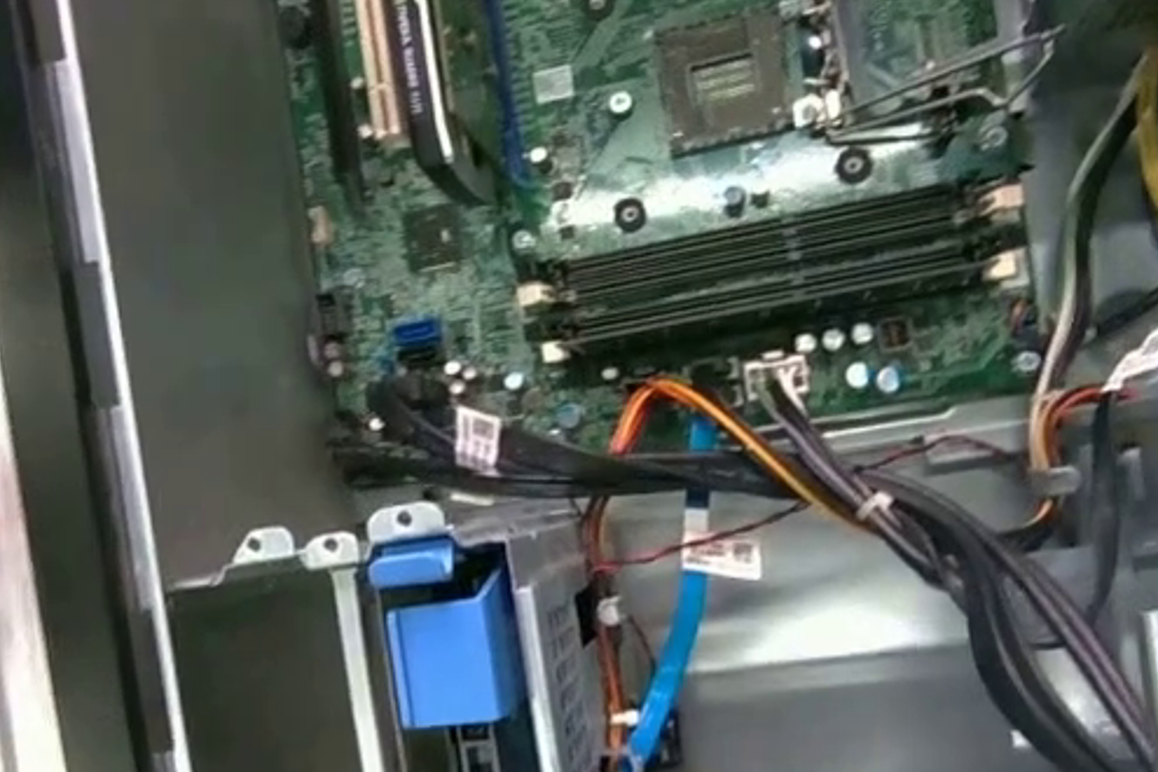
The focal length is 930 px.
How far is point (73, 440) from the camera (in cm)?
19.7
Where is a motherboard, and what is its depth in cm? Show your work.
Position in the image: (602, 167)
Endpoints: (305, 194), (1021, 194)
Apparent size = 1021 - 305 = 716 px
Actual size ≈ 24.6 cm
Depth = focal length × actual size / apparent size = 930 × 24.6 / 716 = 32.0 cm
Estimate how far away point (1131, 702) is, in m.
0.208
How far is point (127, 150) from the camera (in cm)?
22.0
